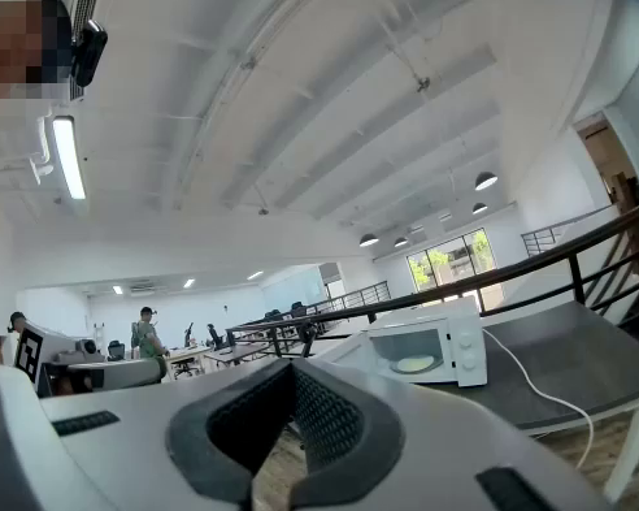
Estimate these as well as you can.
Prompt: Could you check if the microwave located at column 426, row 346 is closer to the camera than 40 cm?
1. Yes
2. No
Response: 2

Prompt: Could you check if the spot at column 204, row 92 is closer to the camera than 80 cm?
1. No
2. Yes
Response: 1

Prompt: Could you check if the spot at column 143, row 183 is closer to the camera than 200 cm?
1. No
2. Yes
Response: 1

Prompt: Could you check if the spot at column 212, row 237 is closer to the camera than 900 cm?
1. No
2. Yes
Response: 2

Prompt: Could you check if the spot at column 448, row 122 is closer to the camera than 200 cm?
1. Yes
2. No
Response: 2

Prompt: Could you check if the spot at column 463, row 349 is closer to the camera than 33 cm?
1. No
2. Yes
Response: 1

